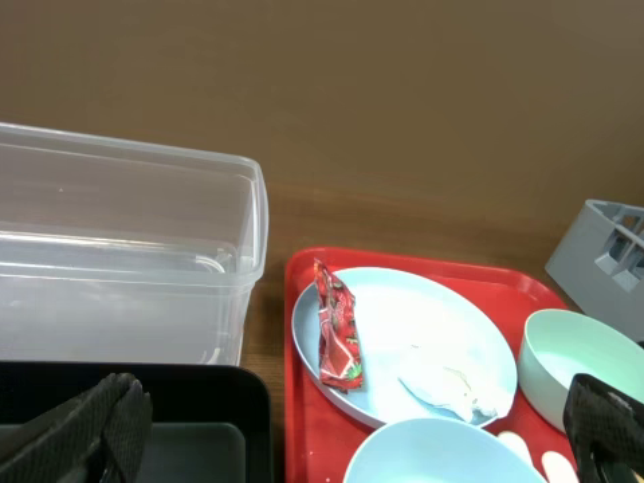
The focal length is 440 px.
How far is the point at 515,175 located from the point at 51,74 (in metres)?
0.623

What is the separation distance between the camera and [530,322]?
1.141 feet

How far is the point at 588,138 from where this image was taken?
61.9 cm

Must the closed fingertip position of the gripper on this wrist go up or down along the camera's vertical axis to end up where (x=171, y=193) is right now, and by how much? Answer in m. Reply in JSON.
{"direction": "up", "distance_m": 0.076}

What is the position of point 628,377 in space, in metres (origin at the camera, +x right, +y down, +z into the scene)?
(0.258, 0.115, 0.343)

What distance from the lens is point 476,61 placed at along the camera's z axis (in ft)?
1.811

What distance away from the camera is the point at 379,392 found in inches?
12.40

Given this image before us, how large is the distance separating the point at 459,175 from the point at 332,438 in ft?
1.515

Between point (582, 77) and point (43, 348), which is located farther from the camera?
point (582, 77)

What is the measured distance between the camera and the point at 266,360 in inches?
13.02

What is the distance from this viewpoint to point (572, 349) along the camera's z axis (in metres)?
0.373

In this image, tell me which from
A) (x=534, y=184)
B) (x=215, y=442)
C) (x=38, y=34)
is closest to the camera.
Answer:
(x=215, y=442)

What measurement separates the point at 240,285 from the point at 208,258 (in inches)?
7.52

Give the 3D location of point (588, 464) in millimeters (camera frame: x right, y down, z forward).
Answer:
(53, 44, 81)

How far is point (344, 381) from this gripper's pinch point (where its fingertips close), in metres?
0.207

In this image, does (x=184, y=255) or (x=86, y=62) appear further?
(x=86, y=62)

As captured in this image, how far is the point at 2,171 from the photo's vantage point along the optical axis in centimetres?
37.2

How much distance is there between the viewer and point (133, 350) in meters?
0.280

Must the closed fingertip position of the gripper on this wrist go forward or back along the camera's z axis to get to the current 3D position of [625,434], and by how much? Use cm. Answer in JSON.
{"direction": "back", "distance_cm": 2.5}

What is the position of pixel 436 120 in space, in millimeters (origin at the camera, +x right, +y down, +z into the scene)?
(158, -167, 588)

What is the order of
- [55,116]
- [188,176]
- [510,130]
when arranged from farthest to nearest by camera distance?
[510,130] > [55,116] > [188,176]

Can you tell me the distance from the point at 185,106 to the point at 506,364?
1.533 feet

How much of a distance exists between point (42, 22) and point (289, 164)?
0.311m

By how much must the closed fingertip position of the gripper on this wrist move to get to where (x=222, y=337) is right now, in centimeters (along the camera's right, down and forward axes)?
(-6.8, 2.5, 17.9)

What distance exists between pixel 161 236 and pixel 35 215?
0.103 meters

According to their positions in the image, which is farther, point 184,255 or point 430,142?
point 430,142

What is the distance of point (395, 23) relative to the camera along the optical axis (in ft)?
1.718
